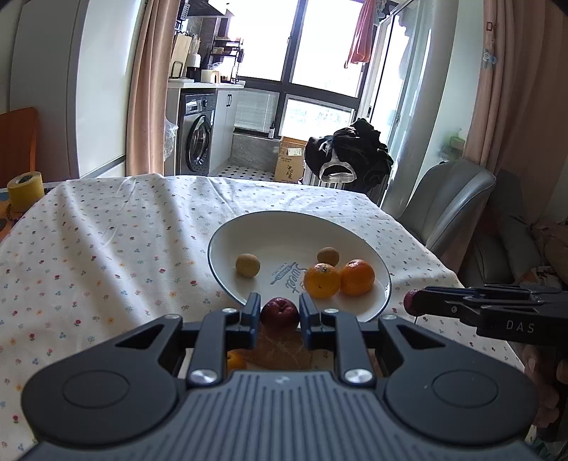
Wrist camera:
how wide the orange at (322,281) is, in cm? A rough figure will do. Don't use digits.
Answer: Four centimetres
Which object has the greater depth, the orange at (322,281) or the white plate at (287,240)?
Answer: The white plate
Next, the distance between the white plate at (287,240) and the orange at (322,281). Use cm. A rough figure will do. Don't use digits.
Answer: Ten centimetres
